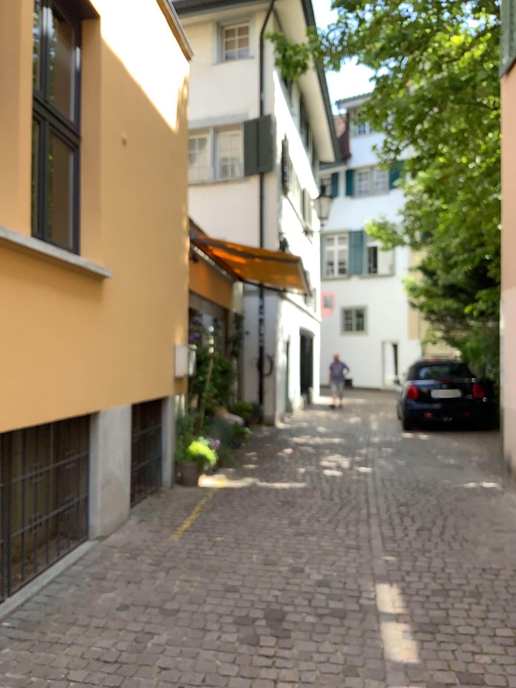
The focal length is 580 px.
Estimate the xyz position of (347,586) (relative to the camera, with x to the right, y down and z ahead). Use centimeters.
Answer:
(55, 152, 361)

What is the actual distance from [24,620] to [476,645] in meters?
2.35

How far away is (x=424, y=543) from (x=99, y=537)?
98.1 inches

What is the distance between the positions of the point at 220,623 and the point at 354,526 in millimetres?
2041

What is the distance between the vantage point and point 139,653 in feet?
9.09

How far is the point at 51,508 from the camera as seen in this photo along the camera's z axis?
394 cm

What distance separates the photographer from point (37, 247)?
3436 mm

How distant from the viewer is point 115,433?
472 cm

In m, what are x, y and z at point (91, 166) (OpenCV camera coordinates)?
(-1.31, -1.37, 4.53)

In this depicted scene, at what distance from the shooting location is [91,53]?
4.52 m

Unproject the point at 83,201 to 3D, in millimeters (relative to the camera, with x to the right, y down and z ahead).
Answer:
(-1359, -1085, 4473)

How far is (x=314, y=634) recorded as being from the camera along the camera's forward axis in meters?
3.00

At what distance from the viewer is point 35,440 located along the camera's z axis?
362cm

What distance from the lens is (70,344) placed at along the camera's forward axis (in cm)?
394

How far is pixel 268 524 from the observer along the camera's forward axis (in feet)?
16.1

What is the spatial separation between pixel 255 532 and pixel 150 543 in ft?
2.79
